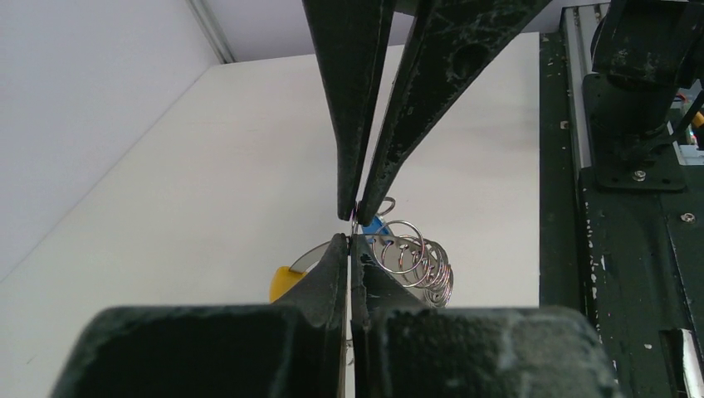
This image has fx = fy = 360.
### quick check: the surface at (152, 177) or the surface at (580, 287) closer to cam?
The surface at (580, 287)

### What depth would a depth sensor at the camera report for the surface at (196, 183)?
About 21.6in

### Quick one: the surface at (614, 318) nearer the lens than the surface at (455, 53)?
No

